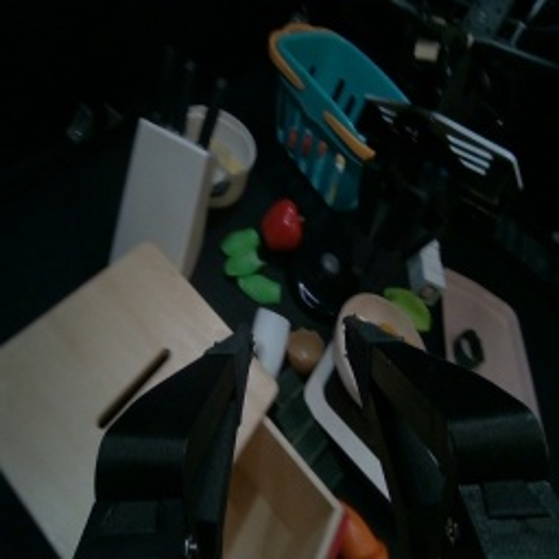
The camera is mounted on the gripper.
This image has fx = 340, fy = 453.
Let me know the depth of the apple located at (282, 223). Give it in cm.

44.7

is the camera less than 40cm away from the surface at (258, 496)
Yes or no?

Yes

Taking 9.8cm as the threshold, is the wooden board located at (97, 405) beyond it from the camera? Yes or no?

Yes

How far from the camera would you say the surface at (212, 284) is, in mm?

424

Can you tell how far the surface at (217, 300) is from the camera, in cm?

41.6

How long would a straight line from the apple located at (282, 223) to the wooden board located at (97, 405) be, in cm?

28.6

